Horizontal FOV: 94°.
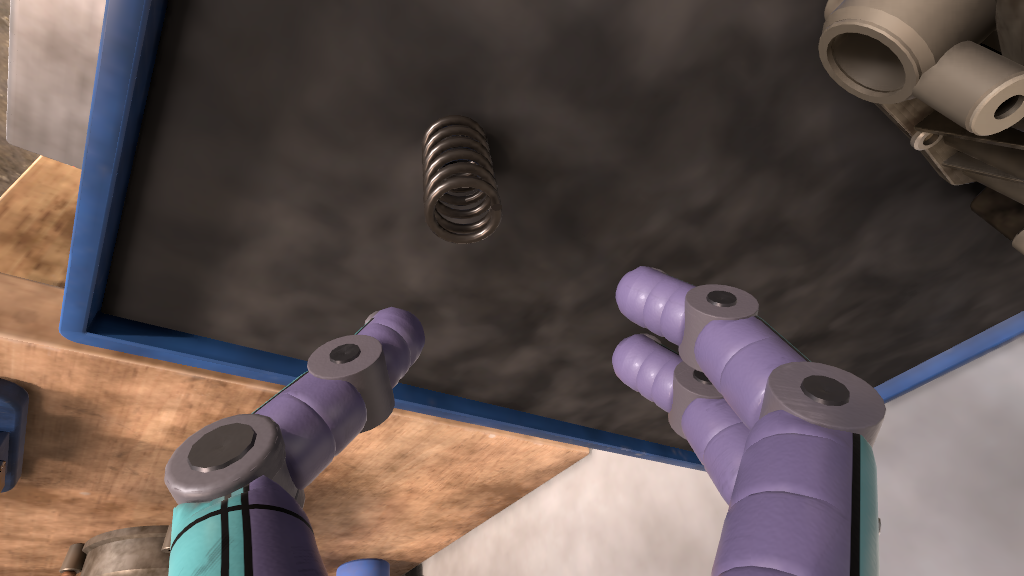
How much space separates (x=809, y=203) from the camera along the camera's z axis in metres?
0.20

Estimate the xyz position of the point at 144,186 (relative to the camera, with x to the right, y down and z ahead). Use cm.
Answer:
(-11.8, -3.3, 15.5)

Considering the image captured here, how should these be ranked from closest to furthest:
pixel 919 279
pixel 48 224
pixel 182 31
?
pixel 182 31, pixel 919 279, pixel 48 224

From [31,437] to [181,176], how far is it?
0.38 metres

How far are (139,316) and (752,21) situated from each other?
24.7cm

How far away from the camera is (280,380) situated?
0.22 meters

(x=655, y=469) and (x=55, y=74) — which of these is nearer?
(x=55, y=74)

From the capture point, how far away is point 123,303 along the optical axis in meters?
0.19

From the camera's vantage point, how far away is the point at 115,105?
12.7 centimetres

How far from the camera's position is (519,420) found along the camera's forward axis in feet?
0.97

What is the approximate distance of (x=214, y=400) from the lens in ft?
1.24

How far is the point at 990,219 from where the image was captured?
7.61 inches

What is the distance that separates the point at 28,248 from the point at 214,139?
362 millimetres

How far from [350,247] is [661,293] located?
13.8 cm

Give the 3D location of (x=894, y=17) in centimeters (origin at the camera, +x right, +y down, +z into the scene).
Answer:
(9.3, -6.6, 11.7)

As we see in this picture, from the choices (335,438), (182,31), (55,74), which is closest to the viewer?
(335,438)

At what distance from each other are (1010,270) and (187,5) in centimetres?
38.8

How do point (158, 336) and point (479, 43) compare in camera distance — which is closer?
point (479, 43)

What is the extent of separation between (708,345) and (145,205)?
0.587 feet

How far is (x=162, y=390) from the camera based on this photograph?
0.36m

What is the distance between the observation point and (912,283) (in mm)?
259

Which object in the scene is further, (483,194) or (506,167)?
(506,167)

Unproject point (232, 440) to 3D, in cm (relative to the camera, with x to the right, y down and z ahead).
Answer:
(-3.6, 2.0, 6.2)
